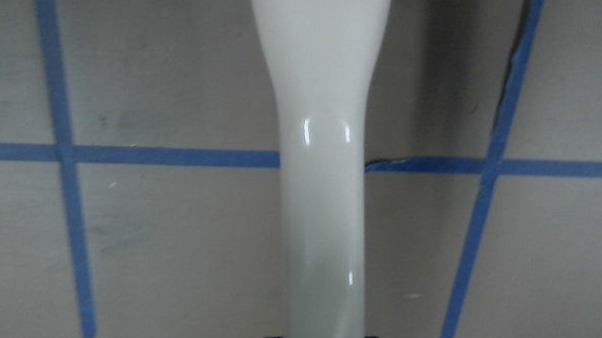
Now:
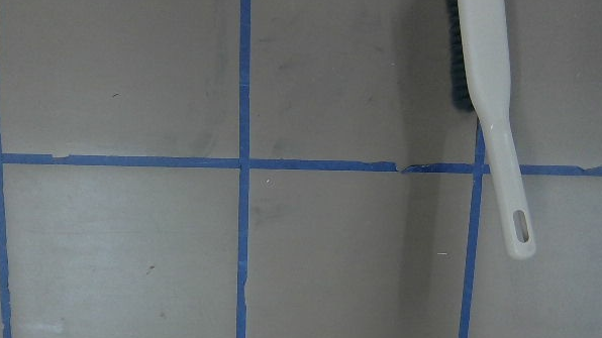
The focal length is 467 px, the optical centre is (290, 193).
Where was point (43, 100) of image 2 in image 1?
out of view
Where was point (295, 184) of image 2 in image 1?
[164, 188]
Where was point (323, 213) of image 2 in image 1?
[218, 235]
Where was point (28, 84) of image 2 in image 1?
out of view
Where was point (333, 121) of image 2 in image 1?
[228, 78]
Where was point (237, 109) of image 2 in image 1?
[35, 51]
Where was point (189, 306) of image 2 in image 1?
out of view
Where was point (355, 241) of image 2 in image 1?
[272, 276]
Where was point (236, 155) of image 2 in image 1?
[49, 139]
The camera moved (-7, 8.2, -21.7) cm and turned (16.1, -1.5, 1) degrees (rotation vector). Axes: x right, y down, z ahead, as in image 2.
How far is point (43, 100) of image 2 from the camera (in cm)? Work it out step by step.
In image 1: out of view, so can't triangulate
Depth ≈ 45.6 cm
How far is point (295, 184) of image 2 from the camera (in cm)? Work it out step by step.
In image 1: (164, 188)
Lens distortion: small
Without the rotation = (164, 188) rotated by (-16.1, 1.5, -1) degrees = (174, 324)
Shift in y = 324 − 184 = 140 px
Pixels from centre = 324 − 193 = 131 px
Depth = (focal length × move down − pixels from centre × move ahead) ÷ shift = (467 × 8.2 − 131 × (-21.7)) ÷ 140 = (3829.4 − (-2842.7)) ÷ 140 = 6672.1 ÷ 140 = 47.7 cm
